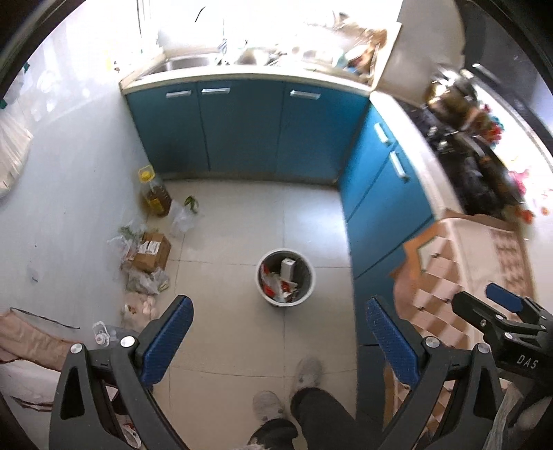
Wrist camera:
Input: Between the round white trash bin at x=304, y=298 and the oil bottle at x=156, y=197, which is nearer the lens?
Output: the round white trash bin
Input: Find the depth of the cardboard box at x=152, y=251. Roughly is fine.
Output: approximately 940 millimetres
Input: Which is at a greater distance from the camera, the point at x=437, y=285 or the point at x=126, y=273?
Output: the point at x=126, y=273
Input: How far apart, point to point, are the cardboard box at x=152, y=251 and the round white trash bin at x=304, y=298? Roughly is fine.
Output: approximately 772 millimetres
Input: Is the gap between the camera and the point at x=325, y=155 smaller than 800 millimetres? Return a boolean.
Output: false
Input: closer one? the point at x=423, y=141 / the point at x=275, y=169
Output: the point at x=423, y=141
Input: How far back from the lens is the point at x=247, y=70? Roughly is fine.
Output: approximately 714 millimetres
